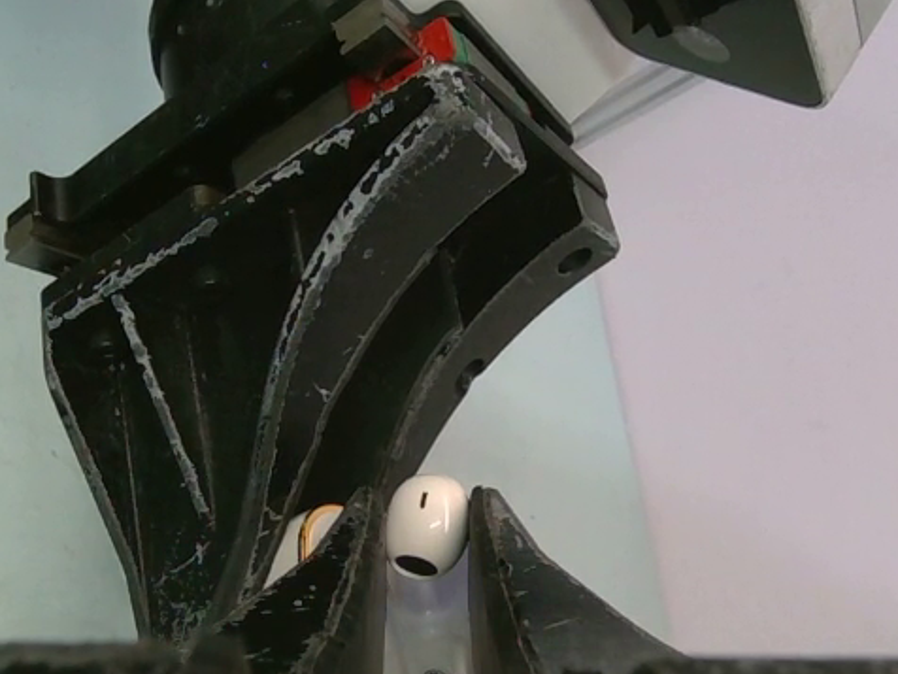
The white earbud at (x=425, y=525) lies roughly 1.4 centimetres from the fingertips.
